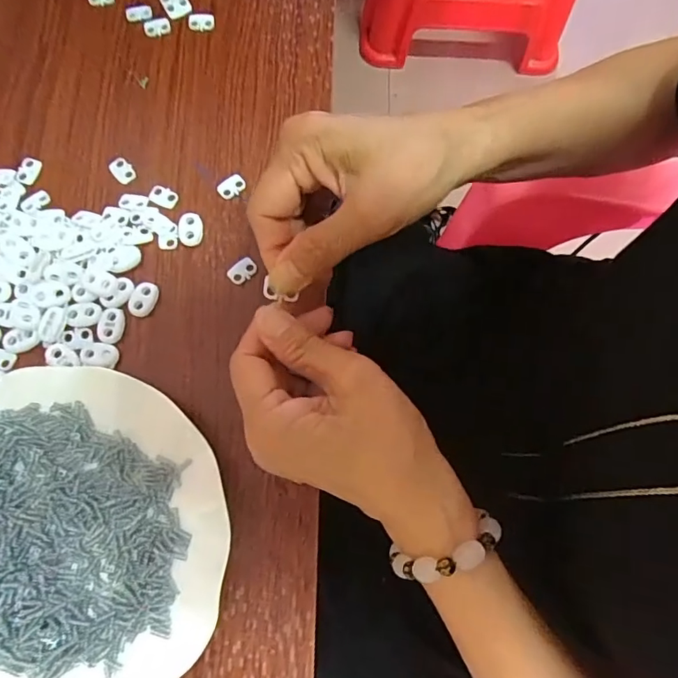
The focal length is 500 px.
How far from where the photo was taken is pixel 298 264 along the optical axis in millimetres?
245

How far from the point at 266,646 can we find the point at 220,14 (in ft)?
1.412

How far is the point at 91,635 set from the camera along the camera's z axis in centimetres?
26.7

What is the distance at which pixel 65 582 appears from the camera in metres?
0.274

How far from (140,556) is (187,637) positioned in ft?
0.164

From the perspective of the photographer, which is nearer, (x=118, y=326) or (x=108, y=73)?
(x=118, y=326)

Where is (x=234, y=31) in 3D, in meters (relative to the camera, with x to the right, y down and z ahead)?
(-0.079, -0.232, 0.381)

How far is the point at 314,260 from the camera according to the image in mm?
242

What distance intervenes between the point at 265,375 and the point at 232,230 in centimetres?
13.7

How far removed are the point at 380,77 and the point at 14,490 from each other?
96.6 centimetres

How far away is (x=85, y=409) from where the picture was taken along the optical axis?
0.294 m

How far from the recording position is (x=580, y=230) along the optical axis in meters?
0.440

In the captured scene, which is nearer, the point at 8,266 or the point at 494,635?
the point at 494,635

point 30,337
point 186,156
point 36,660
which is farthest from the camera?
point 186,156

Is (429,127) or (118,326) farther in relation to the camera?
(118,326)

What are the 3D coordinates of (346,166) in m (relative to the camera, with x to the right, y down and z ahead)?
(0.003, -0.080, 0.235)

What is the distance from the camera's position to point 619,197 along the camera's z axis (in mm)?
402

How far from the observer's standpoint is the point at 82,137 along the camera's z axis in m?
0.348

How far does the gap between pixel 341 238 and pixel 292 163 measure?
0.043 meters

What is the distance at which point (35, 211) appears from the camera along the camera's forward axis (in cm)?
33.2

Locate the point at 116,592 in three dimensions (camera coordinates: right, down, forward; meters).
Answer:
(-0.121, 0.138, 0.275)

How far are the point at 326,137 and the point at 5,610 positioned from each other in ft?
0.956

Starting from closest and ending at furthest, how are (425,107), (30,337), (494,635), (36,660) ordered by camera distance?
(494,635) → (36,660) → (30,337) → (425,107)
